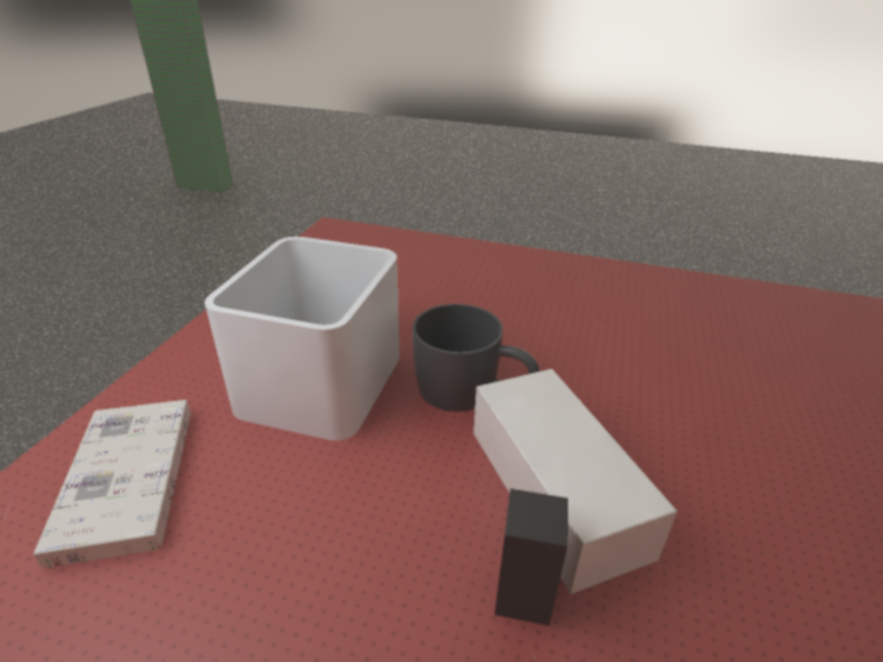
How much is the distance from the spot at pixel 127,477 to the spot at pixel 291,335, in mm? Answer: about 156 millimetres
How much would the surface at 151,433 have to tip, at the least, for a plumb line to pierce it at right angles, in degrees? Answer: about 0 deg
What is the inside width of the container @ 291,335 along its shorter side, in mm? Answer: about 107 millimetres
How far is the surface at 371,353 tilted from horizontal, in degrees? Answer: about 90 deg
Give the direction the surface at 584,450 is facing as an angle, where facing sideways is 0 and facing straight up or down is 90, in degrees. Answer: about 90 deg
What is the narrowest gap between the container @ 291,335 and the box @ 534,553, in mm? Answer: about 165 millimetres
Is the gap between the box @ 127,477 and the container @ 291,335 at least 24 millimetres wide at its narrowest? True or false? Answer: true
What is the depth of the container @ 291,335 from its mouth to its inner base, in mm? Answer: about 105 millimetres
